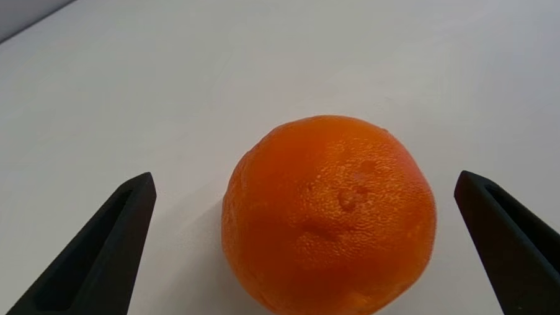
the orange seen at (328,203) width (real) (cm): 6.9
